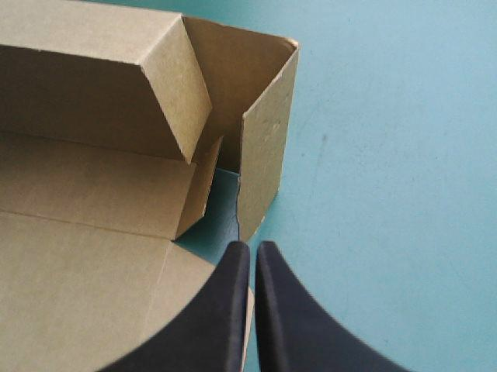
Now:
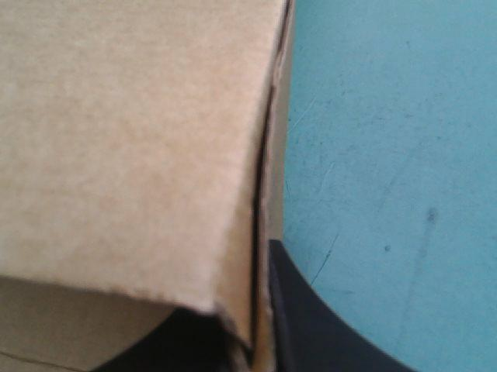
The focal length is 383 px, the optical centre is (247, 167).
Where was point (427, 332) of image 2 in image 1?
[323, 190]
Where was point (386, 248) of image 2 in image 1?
[302, 154]
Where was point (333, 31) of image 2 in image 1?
hidden
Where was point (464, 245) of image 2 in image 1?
[341, 150]
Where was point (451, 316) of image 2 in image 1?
[335, 182]
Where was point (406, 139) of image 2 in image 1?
[311, 101]
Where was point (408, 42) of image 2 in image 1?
[310, 51]
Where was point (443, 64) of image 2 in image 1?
[329, 63]
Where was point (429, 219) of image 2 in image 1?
[324, 139]
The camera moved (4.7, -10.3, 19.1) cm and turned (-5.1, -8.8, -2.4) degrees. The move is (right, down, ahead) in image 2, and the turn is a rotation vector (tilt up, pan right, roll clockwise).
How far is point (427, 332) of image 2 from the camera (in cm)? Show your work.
In image 1: (323, 190)
Lens distortion: small
Corrected for the turn = (323, 190) rotated by (5.1, 8.8, 2.4) degrees = (386, 161)
Disparity in y = 161 − 332 = -171 px
Pixels from centre = 161 − 167 = -6 px
Depth = (focal length × move down − pixels from centre × move ahead) / disparity = (383 × (-10.3) − (-6) × 19.1) / (-171) = (-3944.9 − (-114.6)) / (-171) = -3830.3 / (-171) = 22.4 cm
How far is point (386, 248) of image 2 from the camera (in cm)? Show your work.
In image 1: (302, 154)
Lens distortion: small
Corrected for the turn = (302, 154) rotated by (5.1, 8.8, 2.4) degrees = (366, 122)
Disparity in y = 122 − 248 = -126 px
Pixels from centre = 122 − 167 = -45 px
Depth = (focal length × move down − pixels from centre × move ahead) / disparity = (383 × (-10.3) − (-45) × 19.1) / (-126) = (-3944.9 − (-859.5)) / (-126) = -3085.4 / (-126) = 24.5 cm
